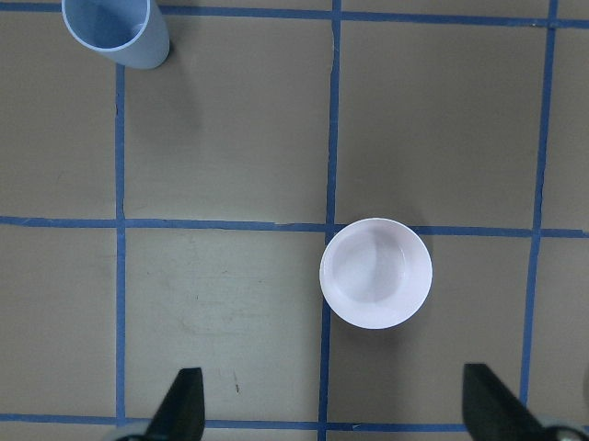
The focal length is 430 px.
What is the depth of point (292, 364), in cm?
50.6
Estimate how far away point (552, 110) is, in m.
0.488
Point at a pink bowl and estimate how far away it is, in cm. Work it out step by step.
Position in the image: (375, 273)
Opposite edges: (325, 298), (426, 248)
Apparent size = √((426 - 325)² + (298 - 248)²) = 113 px
Real size ≈ 12.2 cm
Distance from the camera = focal length × real size / apparent size = 430 × 12.2 / 113 = 46.4 cm
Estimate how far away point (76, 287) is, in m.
0.497
